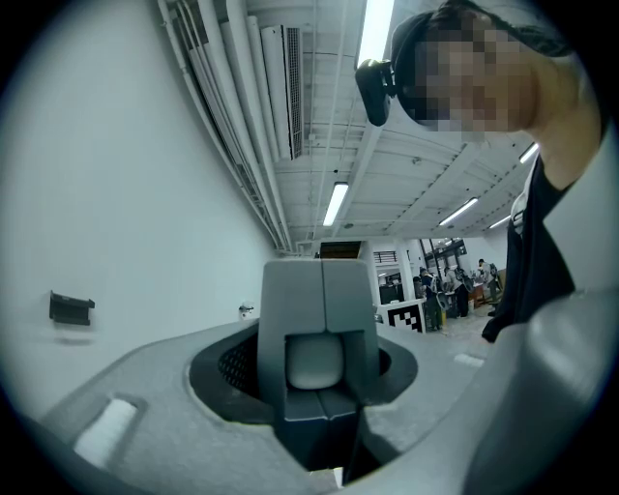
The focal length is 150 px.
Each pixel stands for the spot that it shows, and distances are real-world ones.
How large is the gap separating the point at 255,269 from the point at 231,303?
981 millimetres

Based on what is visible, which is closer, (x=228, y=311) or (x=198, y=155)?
(x=198, y=155)

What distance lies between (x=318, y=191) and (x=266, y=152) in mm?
1293

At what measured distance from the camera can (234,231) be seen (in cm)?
173.7

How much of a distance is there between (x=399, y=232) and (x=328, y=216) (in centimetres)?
273.0

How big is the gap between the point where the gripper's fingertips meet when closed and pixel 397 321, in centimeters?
13.8

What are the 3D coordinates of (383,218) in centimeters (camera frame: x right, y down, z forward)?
(196.2, -68.0, 340.0)

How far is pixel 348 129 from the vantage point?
1366mm

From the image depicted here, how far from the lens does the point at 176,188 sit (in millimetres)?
783

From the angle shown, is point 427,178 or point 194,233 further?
point 427,178

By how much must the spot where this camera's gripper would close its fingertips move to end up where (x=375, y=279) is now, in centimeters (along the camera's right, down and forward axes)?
(188.2, 86.4, 355.8)

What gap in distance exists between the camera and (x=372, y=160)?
1.802m

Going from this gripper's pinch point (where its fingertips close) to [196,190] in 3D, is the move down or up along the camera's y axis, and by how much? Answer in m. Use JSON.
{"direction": "up", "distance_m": 0.511}

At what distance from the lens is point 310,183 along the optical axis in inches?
88.02

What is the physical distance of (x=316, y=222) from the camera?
3295mm

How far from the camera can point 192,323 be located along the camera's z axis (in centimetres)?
85.6

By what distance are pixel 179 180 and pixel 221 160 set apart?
2.403 ft

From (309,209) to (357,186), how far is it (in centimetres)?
113.5

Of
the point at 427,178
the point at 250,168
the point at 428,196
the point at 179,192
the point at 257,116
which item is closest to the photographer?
the point at 179,192

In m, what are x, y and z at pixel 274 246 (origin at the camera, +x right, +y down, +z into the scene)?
(-0.852, 0.004, 3.927)

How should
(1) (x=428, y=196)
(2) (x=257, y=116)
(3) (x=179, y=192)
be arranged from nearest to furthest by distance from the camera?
(3) (x=179, y=192) < (2) (x=257, y=116) < (1) (x=428, y=196)

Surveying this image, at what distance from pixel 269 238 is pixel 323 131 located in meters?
2.554

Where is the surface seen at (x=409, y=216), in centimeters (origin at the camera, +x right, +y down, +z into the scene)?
(245.8, -70.7, 300.1)

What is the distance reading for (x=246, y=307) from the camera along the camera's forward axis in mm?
1723

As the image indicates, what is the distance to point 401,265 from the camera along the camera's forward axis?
365.3 centimetres

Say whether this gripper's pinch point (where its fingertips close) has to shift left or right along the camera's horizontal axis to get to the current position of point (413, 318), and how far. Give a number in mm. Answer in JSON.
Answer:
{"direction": "right", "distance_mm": 142}

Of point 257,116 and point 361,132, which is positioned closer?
point 257,116
